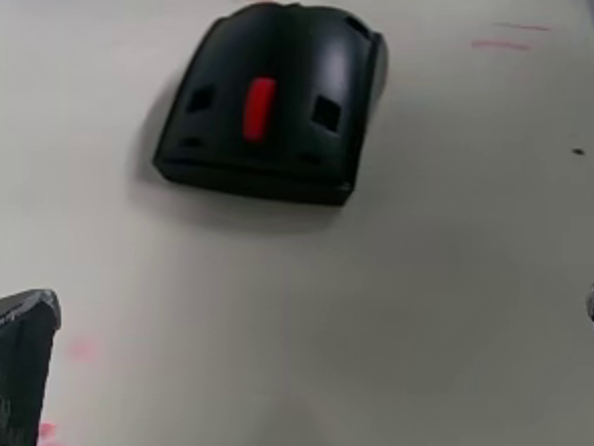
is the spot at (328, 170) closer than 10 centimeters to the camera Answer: no
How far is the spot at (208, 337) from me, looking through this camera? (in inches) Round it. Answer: 8 inches
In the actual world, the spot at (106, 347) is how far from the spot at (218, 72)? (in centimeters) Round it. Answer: 9 centimeters
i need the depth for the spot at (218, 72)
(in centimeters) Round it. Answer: 24 centimeters
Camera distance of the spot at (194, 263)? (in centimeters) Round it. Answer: 22 centimeters
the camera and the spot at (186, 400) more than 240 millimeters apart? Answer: no
